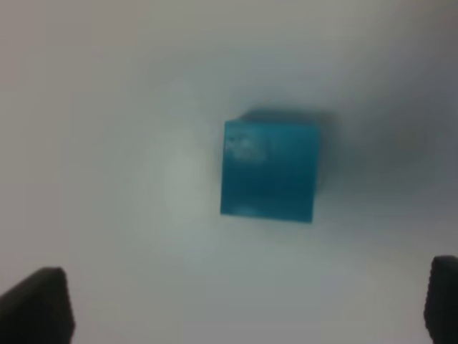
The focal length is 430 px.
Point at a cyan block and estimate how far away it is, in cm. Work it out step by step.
Position in the image: (270, 157)
Endpoints: (267, 217), (272, 122)
Span in pixels = √((272 − 267)² + (217 − 122)²) = 95 px
Actual span ≈ 4.2 cm
Depth = focal length × actual span / span in pixels = 430 × 4.2 / 95 = 19.0 cm
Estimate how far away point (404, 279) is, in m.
0.23
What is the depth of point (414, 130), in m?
0.22
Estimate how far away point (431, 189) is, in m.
0.22
